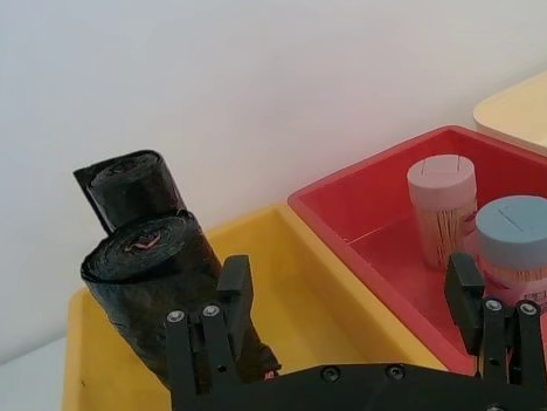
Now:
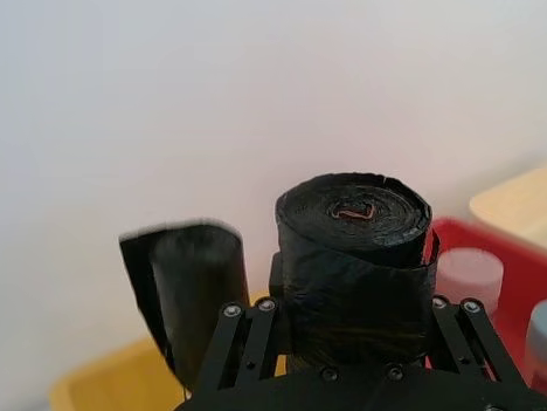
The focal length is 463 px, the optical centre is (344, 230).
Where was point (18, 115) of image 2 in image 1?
[20, 82]
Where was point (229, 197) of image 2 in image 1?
[225, 131]
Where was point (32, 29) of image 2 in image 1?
[11, 5]
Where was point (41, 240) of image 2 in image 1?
[66, 185]
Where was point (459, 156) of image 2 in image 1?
[485, 59]
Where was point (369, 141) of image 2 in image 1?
[366, 57]
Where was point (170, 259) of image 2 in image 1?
[98, 182]
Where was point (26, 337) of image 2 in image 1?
[75, 265]
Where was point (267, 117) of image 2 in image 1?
[246, 49]
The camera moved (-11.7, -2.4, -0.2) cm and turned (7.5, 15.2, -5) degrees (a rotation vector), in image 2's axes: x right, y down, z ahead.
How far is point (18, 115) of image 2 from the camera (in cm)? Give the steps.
Same point in image 1: (20, 82)
Lens distortion: small
With the camera's turn undone = (20, 82) rotated by (-7.5, -15.2, 5) degrees = (-172, 78)
Disparity in x = -172 - 18 = -190 px
Pixels from centre = -172 - 344 = -516 px
Depth = (focal length * move right - pixels from centre * move ahead) / disparity = (463 * (-11.7) - (-516) * (-0.2)) / (-190) = (-5417.1 - 103.2) / (-190) = -5520.3 / (-190) = 29.1 cm
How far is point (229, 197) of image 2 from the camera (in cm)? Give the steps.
Same point in image 1: (225, 131)
Lens distortion: small
With the camera's turn undone = (225, 131) rotated by (-7.5, -15.2, 5) degrees = (93, 169)
Disparity in x = 93 - 229 = -136 px
Pixels from centre = 93 - 344 = -251 px
Depth = (focal length * move right - pixels from centre * move ahead) / disparity = (463 * (-11.7) - (-251) * (-0.2)) / (-136) = (-5417.1 - 50.2) / (-136) = -5467.3 / (-136) = 40.2 cm
